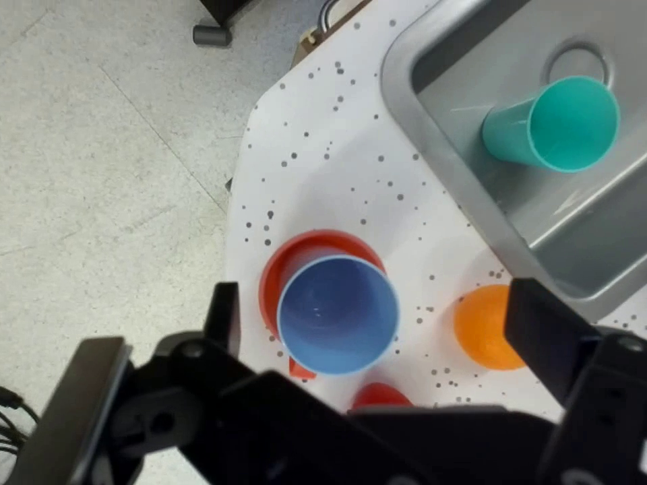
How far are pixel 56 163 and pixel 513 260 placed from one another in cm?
72.0

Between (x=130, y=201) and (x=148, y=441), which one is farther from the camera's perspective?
(x=130, y=201)

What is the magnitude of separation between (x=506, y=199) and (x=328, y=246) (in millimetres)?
157

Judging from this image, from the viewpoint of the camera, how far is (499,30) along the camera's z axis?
0.324 m

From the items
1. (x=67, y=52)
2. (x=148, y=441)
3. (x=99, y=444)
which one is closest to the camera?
(x=99, y=444)

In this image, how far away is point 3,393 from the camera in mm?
789

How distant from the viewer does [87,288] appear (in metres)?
0.785

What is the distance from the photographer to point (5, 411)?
0.800 m

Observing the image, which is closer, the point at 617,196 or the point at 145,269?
the point at 617,196

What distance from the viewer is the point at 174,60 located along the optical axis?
75.0 centimetres

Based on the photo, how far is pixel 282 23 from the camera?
761 millimetres

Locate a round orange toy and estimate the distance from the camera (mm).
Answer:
[484,329], 246 mm

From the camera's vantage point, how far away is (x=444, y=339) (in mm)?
278

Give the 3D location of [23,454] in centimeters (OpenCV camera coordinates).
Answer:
(-5.0, 3.6, 8.0)

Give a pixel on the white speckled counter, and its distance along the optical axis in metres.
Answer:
(332, 168), 0.258 metres

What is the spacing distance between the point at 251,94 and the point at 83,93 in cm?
25.8

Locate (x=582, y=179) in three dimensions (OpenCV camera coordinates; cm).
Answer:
(16.6, -4.1, 33.0)

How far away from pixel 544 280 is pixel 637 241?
56 mm

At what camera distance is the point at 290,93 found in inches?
9.83
